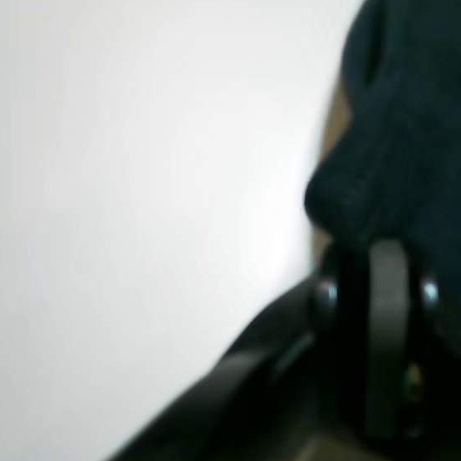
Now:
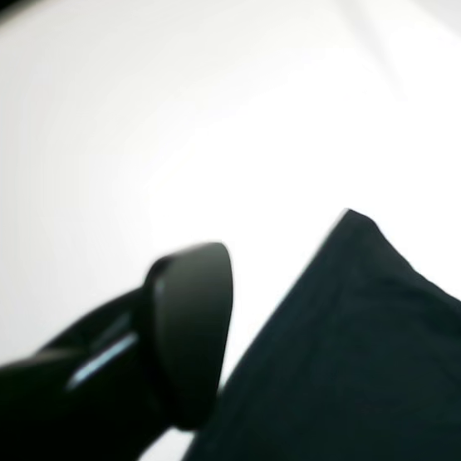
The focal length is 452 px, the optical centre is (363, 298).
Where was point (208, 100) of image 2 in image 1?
out of view
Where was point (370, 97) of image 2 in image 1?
out of view
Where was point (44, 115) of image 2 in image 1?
out of view
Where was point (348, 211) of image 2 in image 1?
out of view
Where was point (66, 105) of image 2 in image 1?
out of view
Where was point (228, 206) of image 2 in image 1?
out of view
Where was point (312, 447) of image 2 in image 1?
out of view
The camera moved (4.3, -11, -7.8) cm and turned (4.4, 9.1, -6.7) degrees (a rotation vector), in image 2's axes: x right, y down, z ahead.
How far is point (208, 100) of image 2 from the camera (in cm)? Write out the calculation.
Match in image 1: out of view, so can't triangulate
Depth ≈ 31.7 cm
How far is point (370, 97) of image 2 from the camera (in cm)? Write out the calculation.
Match in image 1: out of view, so can't triangulate
Depth ≈ 36.4 cm
